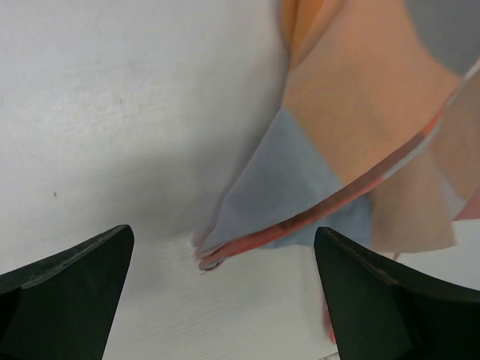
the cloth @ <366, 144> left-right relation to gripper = Right
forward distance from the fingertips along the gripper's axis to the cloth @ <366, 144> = 2 inches
